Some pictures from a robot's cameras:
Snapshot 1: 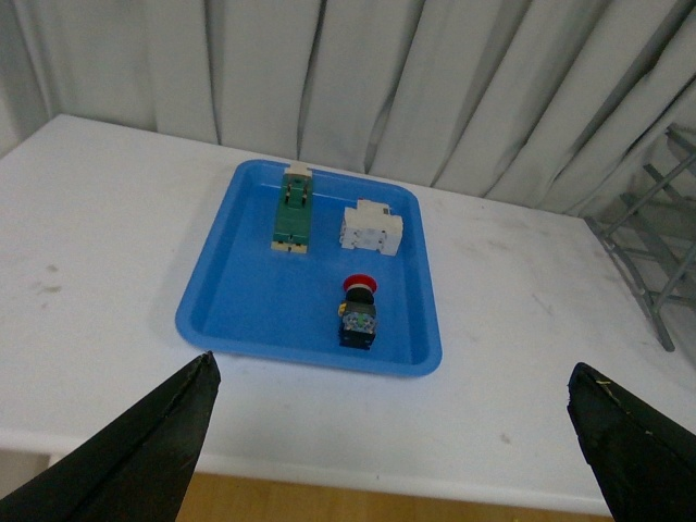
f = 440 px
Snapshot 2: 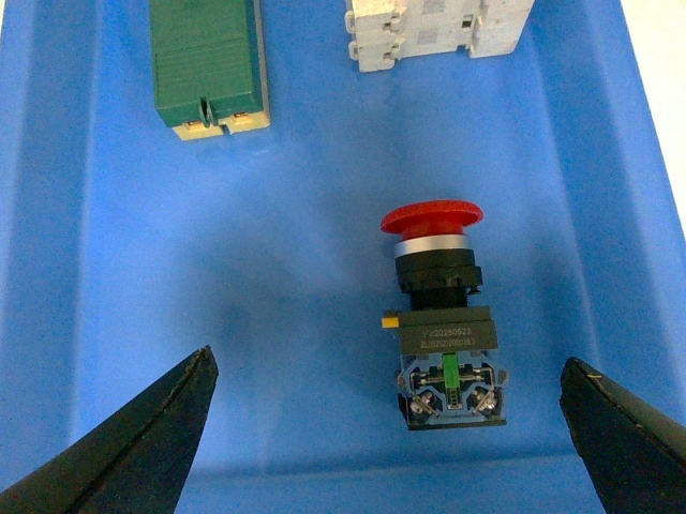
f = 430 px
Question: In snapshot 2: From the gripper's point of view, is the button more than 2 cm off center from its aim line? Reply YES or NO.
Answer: YES

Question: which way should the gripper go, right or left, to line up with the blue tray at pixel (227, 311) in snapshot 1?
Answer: left

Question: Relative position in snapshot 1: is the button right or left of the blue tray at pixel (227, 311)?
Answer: right

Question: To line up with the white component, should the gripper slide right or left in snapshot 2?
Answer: right

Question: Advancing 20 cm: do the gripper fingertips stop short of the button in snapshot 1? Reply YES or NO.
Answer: YES

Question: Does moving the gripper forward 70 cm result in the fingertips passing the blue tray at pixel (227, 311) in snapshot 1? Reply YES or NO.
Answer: YES

